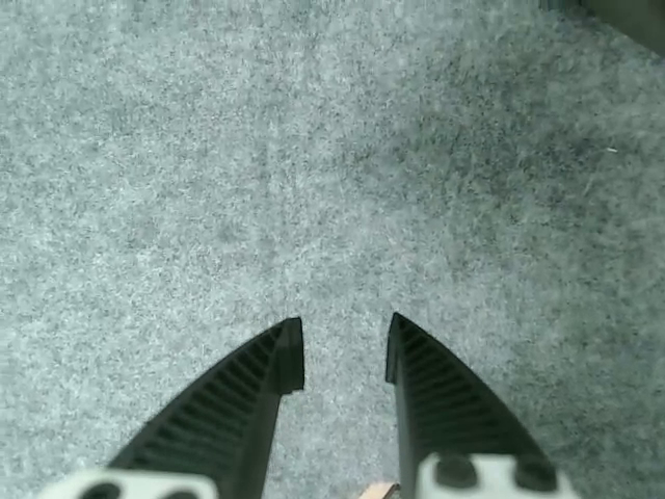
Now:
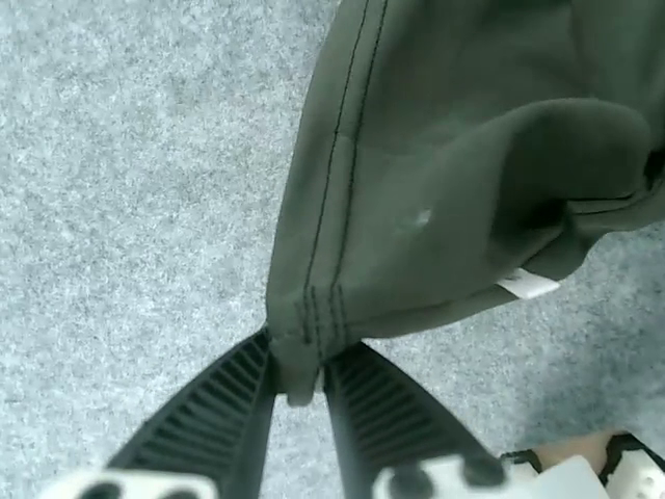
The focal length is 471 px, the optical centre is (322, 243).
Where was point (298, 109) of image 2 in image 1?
[262, 61]
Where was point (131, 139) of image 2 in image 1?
[72, 46]
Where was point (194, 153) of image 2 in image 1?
[139, 80]
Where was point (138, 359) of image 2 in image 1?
[20, 294]
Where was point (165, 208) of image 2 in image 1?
[92, 133]
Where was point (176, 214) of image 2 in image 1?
[102, 142]
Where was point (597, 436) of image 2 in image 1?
hidden
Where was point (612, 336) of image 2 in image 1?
[529, 379]
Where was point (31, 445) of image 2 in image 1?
out of view
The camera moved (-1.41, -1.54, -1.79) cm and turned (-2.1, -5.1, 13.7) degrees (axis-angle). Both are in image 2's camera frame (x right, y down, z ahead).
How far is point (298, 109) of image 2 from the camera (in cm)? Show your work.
In image 1: (262, 61)
Lens distortion: small
Corrected for the turn = (262, 61) rotated by (2.1, 5.1, -13.7) degrees = (260, 58)
Shift in y = 58 - 109 = -51 px
Pixels from centre = 58 - 243 = -185 px
Depth = (focal length × move down - pixels from centre × move ahead) / shift = (471 × (-1.54) - (-185) × (-1.79)) / (-51) = (-725.34 - 331.15) / (-51) = -1056.49 / (-51) = 20.7 cm
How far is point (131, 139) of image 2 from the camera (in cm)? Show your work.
In image 1: (72, 46)
Lens distortion: small
Corrected for the turn = (72, 46) rotated by (2.1, 5.1, -13.7) degrees = (81, 93)
Shift in x = 81 - 131 = -50 px
Pixels from centre = 81 - 322 = -241 px
Depth = (focal length × move right - pixels from centre × move ahead) / shift = (471 × (-1.41) - (-241) × (-1.79)) / (-50) = (-664.11 - 431.39) / (-50) = -1095.5 / (-50) = 21.9 cm
